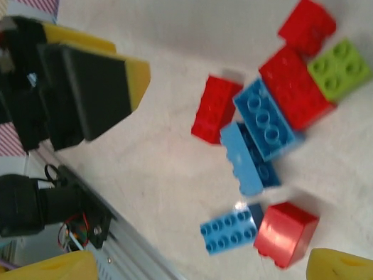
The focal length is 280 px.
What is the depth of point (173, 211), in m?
0.34
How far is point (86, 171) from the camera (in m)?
0.49
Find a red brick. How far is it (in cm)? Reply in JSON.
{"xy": [285, 234], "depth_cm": 20.9}
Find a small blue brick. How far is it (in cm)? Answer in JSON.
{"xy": [231, 229], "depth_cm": 25.7}
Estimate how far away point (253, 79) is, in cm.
26.3
